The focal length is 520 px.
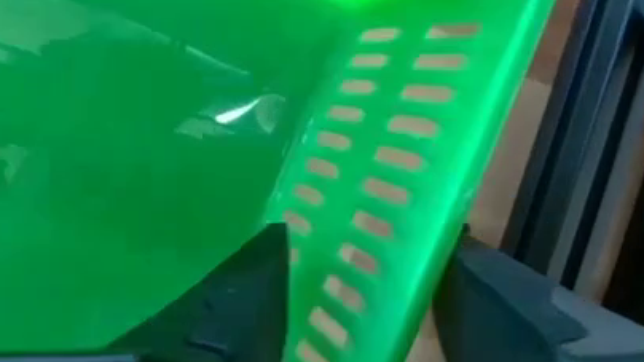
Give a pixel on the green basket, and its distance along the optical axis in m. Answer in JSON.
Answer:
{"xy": [113, 106], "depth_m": 0.110}

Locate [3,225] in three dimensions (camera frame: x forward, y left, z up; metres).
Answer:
(0.106, 0.066, -0.009)

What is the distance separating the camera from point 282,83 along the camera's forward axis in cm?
12.3

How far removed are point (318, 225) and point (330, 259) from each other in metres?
0.010

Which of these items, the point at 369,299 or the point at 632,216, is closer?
the point at 369,299

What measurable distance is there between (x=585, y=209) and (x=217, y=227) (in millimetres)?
112

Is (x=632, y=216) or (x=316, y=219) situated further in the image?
(x=632, y=216)

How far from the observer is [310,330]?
0.312 feet

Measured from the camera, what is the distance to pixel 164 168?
0.384 ft

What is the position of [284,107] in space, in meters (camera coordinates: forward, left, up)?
(0.124, 0.009, 0.018)

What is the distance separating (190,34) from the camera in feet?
0.371

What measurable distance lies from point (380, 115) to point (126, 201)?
5.9 centimetres

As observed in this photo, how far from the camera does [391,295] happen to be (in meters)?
0.083

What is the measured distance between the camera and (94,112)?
0.357 ft

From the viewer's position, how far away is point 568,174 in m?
0.153

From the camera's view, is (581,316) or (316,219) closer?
(581,316)

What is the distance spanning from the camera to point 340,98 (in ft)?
0.389

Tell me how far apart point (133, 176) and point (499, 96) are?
7.9 centimetres
